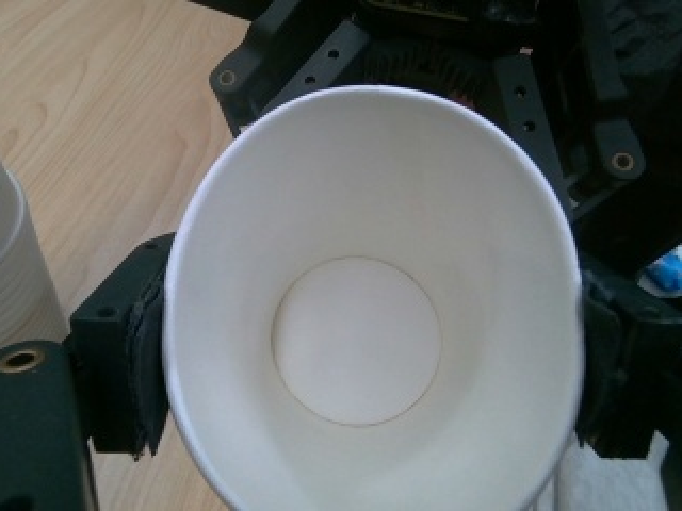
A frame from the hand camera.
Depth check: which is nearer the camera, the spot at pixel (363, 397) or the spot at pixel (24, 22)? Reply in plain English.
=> Going with the spot at pixel (363, 397).
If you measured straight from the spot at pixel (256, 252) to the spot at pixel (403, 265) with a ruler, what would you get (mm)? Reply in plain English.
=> approx 44 mm
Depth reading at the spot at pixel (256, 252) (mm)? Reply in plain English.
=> 98 mm, roughly.
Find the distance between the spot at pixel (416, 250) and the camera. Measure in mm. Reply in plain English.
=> The spot at pixel (416, 250) sits about 115 mm away.
